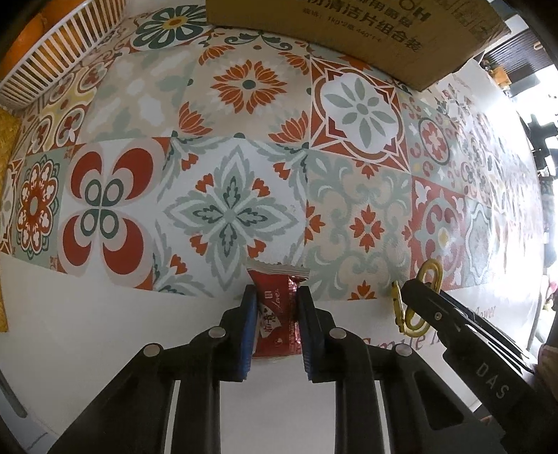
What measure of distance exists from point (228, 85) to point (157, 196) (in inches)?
3.68

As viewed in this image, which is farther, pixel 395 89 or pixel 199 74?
pixel 395 89

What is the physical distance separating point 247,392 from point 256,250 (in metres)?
0.101

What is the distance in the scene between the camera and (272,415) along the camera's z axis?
12.0 cm

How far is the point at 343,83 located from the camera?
0.150 meters

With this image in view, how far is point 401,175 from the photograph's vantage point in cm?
15.3

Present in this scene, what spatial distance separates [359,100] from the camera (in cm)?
15.2

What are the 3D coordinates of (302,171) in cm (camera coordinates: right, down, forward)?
(1.5, -3.6, 13.7)

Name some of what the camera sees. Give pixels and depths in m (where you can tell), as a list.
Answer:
- cardboard box [350, 27]
- patterned tablecloth [226, 208]: 0.126 m
- red snack packet [276, 317]: 0.110 m

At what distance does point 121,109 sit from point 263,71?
0.113 metres

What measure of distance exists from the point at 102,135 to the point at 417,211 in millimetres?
255

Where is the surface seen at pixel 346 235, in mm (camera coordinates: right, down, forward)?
(45, 5, 140)

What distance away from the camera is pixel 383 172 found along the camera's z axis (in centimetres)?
15.0

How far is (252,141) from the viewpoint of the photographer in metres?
0.132

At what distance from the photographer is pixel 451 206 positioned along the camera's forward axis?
16.5cm

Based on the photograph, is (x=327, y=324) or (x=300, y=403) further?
(x=300, y=403)

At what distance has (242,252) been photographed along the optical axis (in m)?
0.126

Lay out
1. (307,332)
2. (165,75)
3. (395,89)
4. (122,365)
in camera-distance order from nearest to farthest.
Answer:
(307,332)
(122,365)
(165,75)
(395,89)
